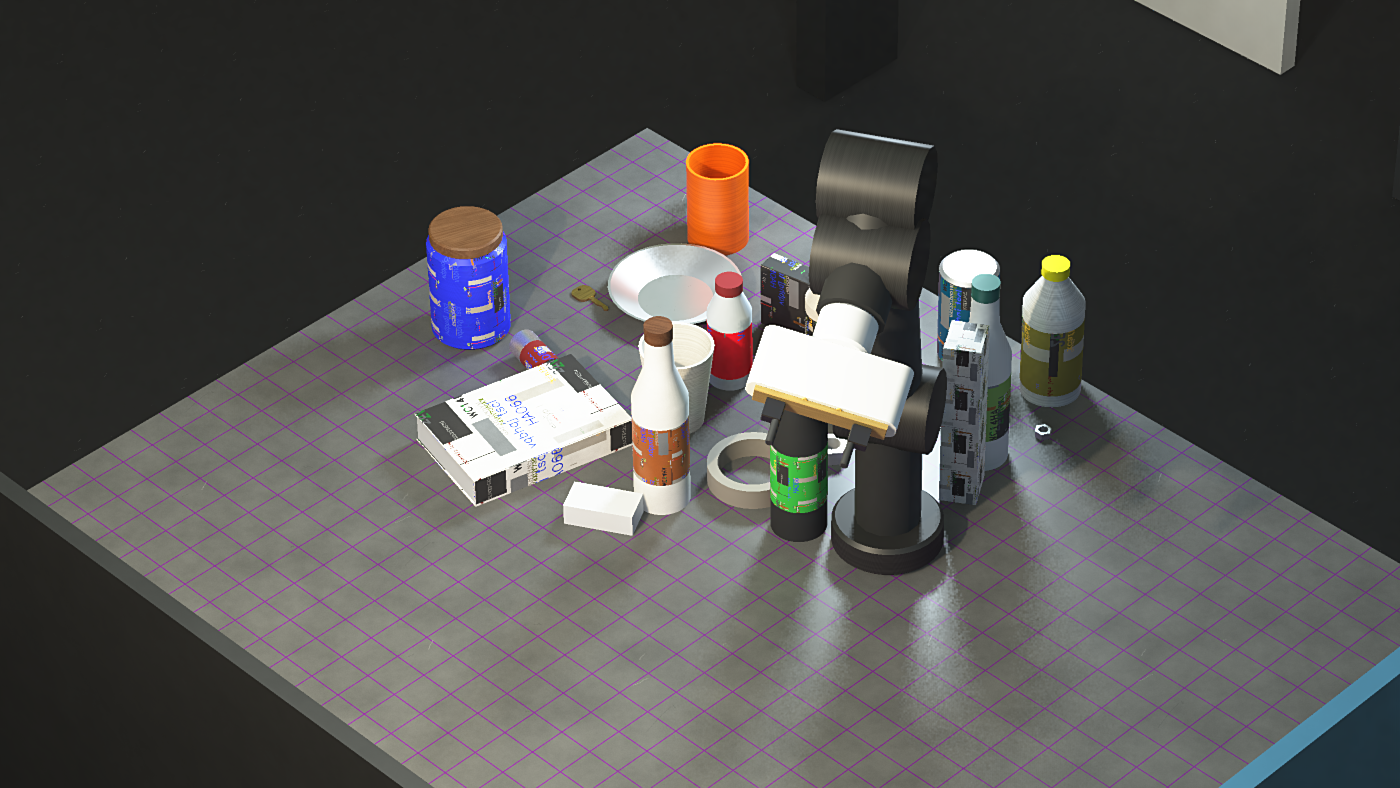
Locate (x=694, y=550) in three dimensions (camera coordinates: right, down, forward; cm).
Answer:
(-0.6, 16.3, 452.9)

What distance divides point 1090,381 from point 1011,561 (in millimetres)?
1311

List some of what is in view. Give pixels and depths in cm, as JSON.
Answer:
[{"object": "block", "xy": [603, 508], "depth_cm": 454.5}, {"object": "battery", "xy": [530, 349], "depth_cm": 474.5}]

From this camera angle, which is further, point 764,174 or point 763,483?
point 764,174

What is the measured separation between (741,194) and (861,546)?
570 millimetres

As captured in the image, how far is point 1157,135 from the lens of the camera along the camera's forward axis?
6226mm

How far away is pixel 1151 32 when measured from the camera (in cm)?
642.9

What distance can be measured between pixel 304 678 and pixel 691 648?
393 mm

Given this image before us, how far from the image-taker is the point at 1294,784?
3472 mm

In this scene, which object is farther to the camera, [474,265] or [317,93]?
[317,93]

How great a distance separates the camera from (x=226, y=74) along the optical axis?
6375 mm

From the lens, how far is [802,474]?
4479 mm

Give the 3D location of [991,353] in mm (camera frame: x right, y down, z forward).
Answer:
(305, -42, 4531)

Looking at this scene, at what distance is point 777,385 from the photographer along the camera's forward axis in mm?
4091

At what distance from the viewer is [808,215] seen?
19.971 ft

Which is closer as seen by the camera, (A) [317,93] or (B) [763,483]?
(B) [763,483]

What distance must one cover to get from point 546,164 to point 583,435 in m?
1.614

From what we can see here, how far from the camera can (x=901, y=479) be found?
4444 millimetres
